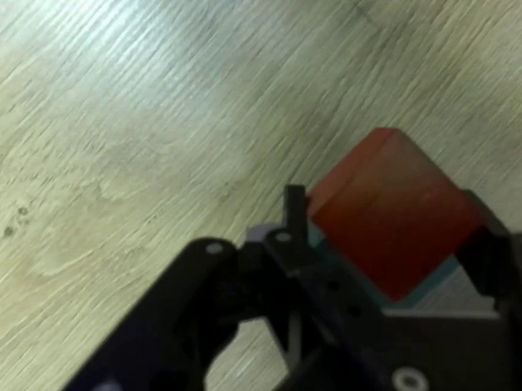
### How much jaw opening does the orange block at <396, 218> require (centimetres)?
Close to 4.6 centimeters.

